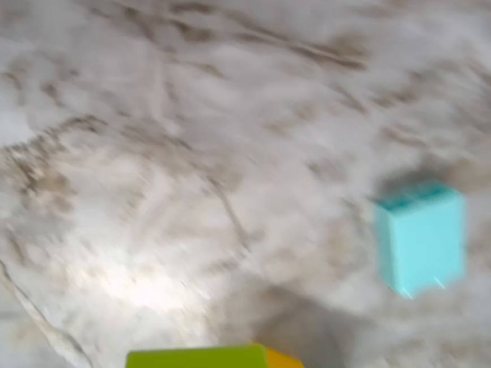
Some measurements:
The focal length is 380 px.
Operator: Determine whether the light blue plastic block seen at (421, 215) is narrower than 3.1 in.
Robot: yes
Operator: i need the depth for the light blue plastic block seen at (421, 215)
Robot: roughly 16.6 cm
